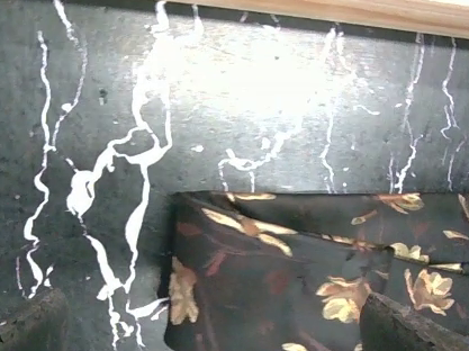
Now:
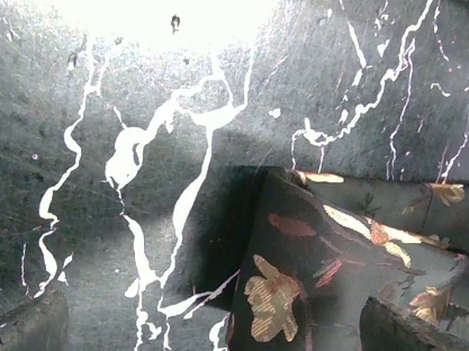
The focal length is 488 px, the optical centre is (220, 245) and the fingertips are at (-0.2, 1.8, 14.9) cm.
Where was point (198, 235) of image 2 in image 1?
[151, 250]
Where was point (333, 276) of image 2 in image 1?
[219, 265]
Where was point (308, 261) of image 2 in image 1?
[198, 254]
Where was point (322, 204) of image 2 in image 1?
[201, 208]
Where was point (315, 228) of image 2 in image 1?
[200, 228]
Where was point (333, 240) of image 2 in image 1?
[215, 235]
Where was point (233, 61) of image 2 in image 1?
[152, 114]
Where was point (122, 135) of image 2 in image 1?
[75, 177]
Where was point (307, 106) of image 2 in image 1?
[227, 139]
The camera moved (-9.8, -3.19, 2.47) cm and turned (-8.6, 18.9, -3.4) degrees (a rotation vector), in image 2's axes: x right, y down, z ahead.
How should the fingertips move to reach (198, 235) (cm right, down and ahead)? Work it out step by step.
Same point in image 1: (151, 250)
Lens distortion: small
Corrected for the turn = (151, 250) rotated by (8.6, -18.9, 3.4) degrees = (-28, 162)
Parallax in x = -28 - 198 = -226 px
Pixels from centre = -28 - 220 = -248 px
Depth = (focal length * move right - pixels from centre * move ahead) / parallax = (488 * (-9.8) - (-248) * 2.47) / (-226) = (-4782.4 - (-612.56)) / (-226) = -4169.84 / (-226) = 18.5 cm
Right of the camera = (x - centre x) * depth / focal length = (198 - 220) * 18.5 / 488 = -0.8 cm
Down from the camera = (y - centre y) * depth / focal length = (235 - 245) * 18.5 / 488 = -0.4 cm
Offset = (right, down, depth) - fingertips = (-0.8, -0.4, 18.5) - (-0.2, 1.8, 14.9) = (-0.6, -2.2, 3.6) cm
Between the fingers? no
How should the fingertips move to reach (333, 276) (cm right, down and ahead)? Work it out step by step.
Same point in image 1: (219, 265)
Lens distortion: small
Corrected for the turn = (219, 265) rotated by (8.6, -18.9, 3.4) degrees = (52, 185)
Parallax in x = 52 - 333 = -281 px
Pixels from centre = 52 - 220 = -168 px
Depth = (focal length * move right - pixels from centre * move ahead) / parallax = (488 * (-9.8) - (-168) * 2.47) / (-281) = (-4782.4 - (-414.96)) / (-281) = -4367.44 / (-281) = 15.5 cm
Right of the camera = (x - centre x) * depth / focal length = (333 - 220) * 15.5 / 488 = 3.6 cm
Down from the camera = (y - centre y) * depth / focal length = (276 - 245) * 15.5 / 488 = 1.0 cm
Offset = (right, down, depth) - fingertips = (3.6, 1.0, 15.5) - (-0.2, 1.8, 14.9) = (3.8, -0.8, 0.6) cm
Between the fingers? maybe
